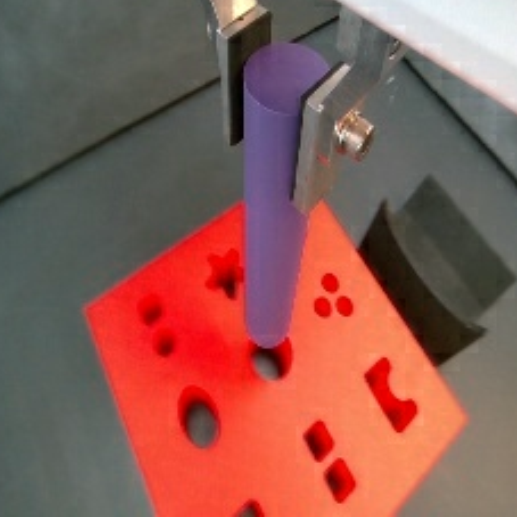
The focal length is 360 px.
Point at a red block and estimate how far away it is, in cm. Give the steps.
Location: (358, 415)
Edge pixels: (144, 472), (392, 308)
Span in pixels = sqrt((392 - 144)**2 + (472 - 308)**2) = 297 px
Physical span ~ 22.7 cm
Distance = focal length * physical span / span in pixels = 360 * 22.7 / 297 = 27.5 cm
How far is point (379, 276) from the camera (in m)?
0.374
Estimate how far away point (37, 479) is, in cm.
28.9
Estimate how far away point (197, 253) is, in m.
0.324
